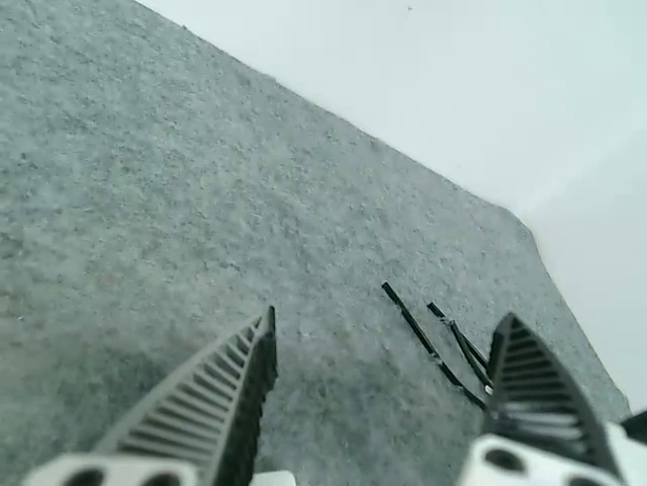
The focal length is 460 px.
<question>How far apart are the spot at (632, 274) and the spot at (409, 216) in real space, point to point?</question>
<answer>35 centimeters</answer>
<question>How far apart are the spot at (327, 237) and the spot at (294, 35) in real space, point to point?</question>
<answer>20 centimeters</answer>
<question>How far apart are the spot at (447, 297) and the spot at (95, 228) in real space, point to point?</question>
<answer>30 centimeters</answer>
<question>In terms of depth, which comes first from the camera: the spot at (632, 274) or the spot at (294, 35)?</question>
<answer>the spot at (294, 35)</answer>
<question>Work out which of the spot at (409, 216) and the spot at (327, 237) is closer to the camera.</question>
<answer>the spot at (327, 237)</answer>
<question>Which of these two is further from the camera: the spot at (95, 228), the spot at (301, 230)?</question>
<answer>the spot at (301, 230)</answer>
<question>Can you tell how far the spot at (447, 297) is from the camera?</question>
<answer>42 centimeters</answer>
